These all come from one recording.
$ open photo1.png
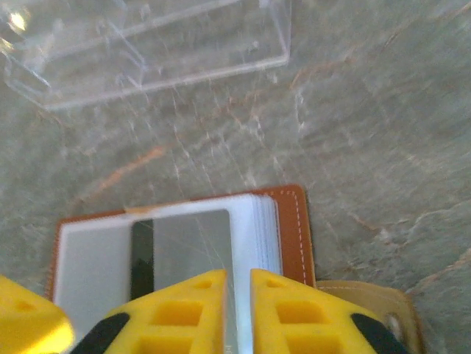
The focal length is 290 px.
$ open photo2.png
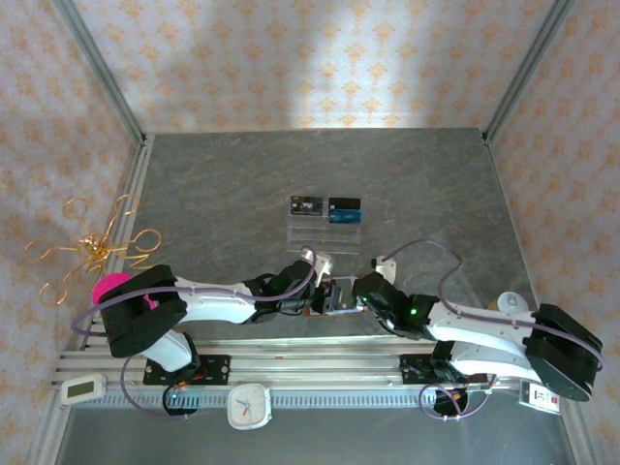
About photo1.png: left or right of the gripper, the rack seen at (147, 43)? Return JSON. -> {"result": "left"}
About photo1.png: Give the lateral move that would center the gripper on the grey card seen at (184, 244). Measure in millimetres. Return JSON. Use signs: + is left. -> {"left_mm": 26}
